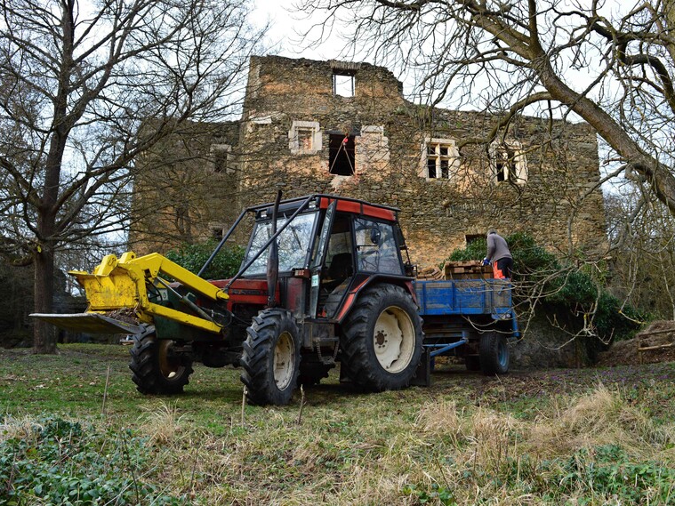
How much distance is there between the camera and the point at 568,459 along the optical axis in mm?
3540

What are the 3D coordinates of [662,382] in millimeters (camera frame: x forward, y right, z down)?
(7272, 3549, 1416)

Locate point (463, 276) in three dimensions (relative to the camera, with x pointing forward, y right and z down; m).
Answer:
(10.97, 2.08, 0.38)

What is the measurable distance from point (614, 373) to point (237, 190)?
10541mm

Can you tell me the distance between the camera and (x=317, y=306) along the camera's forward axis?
7.34m

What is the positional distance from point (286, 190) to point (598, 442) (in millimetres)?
14132

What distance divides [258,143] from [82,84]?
20.8 ft

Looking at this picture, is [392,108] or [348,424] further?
[392,108]

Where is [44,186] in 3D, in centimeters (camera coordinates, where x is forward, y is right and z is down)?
(1206, -531, -121)

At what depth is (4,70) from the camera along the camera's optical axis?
34.8ft

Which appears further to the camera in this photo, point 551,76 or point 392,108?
point 392,108

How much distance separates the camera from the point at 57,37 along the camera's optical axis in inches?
452

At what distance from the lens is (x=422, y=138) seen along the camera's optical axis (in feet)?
32.0

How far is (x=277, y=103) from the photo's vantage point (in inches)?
704

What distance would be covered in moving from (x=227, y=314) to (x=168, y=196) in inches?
249

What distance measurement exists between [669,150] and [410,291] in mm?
3443

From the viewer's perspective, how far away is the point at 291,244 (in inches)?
297

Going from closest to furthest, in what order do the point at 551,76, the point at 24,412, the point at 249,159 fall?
the point at 24,412
the point at 551,76
the point at 249,159

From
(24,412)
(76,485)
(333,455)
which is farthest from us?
(24,412)

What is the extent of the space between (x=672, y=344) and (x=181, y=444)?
444 inches

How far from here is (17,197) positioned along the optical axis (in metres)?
11.3

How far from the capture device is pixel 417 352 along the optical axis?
799 cm

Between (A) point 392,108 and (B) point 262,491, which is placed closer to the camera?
(B) point 262,491
